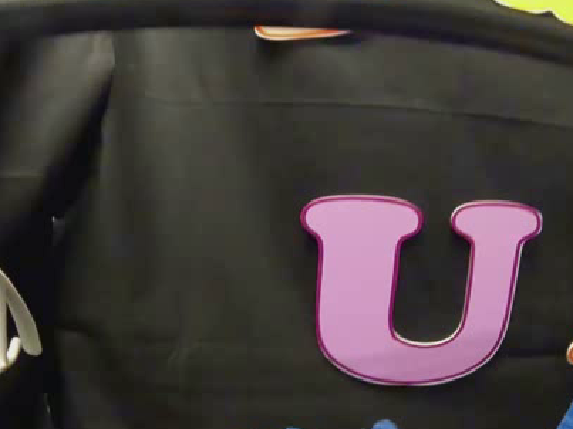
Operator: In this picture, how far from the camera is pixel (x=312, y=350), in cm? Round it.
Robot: The depth is 54 cm.
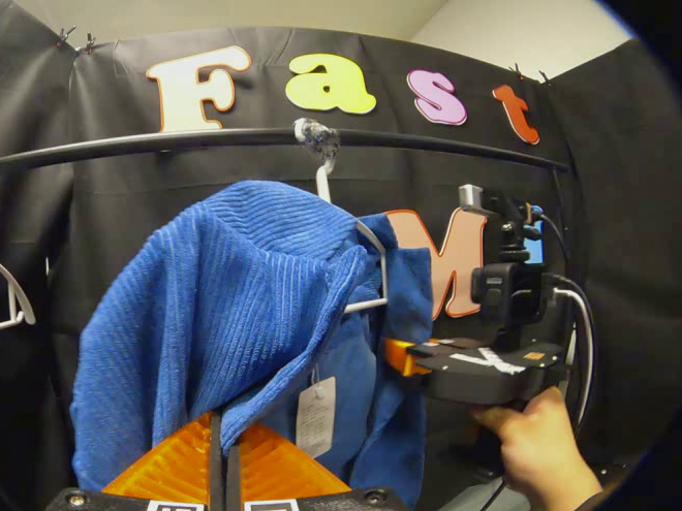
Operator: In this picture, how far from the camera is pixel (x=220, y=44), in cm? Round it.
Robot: The depth is 69 cm.
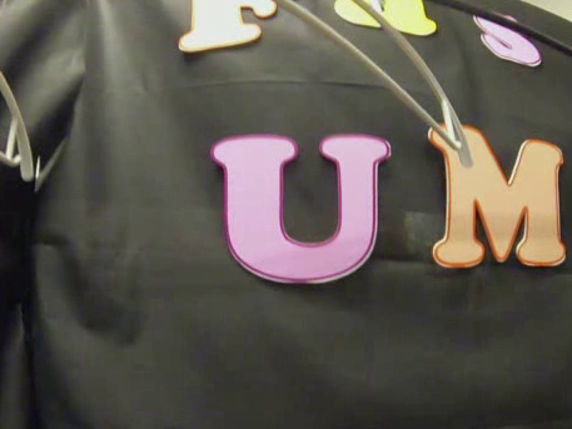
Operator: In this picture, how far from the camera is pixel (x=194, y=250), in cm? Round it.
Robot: The depth is 65 cm.
